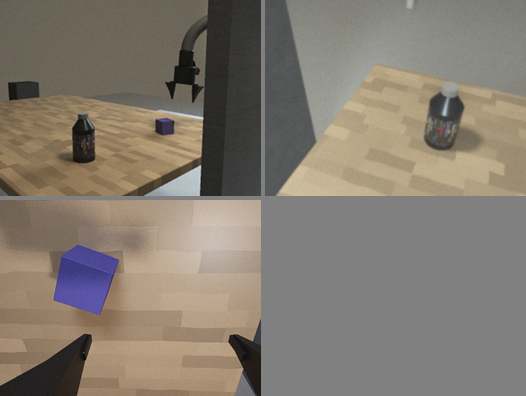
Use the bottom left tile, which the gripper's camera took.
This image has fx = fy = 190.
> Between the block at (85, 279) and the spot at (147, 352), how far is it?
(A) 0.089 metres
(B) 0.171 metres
B
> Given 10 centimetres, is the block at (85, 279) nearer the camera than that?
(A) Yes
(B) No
B
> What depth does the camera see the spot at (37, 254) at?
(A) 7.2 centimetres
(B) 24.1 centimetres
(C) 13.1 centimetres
B
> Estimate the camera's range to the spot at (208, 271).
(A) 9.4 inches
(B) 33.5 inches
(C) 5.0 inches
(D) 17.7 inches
A
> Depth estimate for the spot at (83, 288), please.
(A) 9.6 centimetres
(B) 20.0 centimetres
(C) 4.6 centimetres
B
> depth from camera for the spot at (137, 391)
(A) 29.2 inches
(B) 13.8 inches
B
